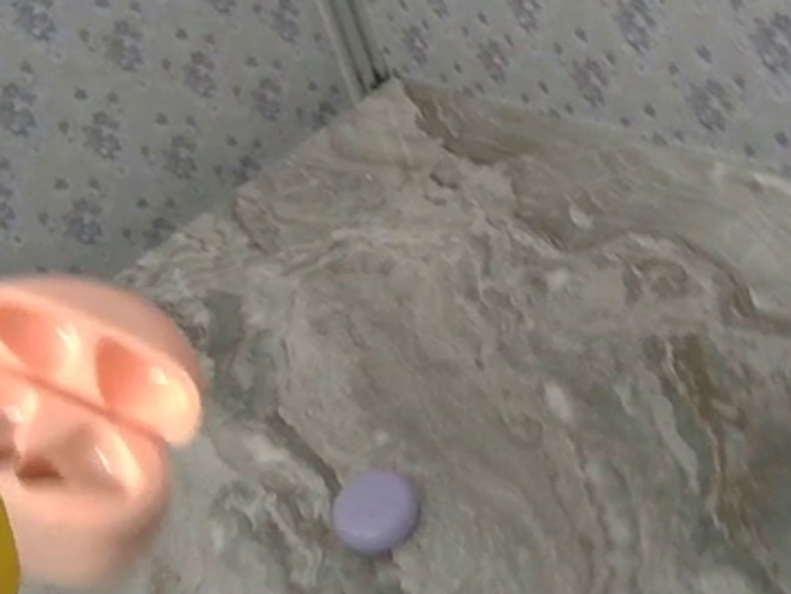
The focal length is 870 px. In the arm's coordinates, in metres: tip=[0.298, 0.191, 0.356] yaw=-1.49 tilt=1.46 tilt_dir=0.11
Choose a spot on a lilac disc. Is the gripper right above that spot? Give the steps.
Lilac disc: pixel (378, 504)
Where the gripper would land: below the image
Error right in the image: about -0.100 m
Error up in the image: about 0.257 m
Image right, in the arm's axes = (cos(yaw), sin(yaw)) = (cos(-1.49), sin(-1.49)) = (0.081, -0.997)
Image up, in the arm's axes = (-sin(yaw), cos(yaw)) = (0.997, 0.081)
Move = error right * image right + error up * image up = -0.100 * (0.081, -0.997) + 0.257 * (0.997, 0.081) = (0.248, 0.121) m
Goal = tip + move = (0.298, 0.191) + (0.248, 0.121) = (0.546, 0.312) m
Distance to move = sqrt(0.248^2 + 0.121^2) = 0.276 m
Lined up (within 0.02 m)? 0.276 >= 0.02, so no
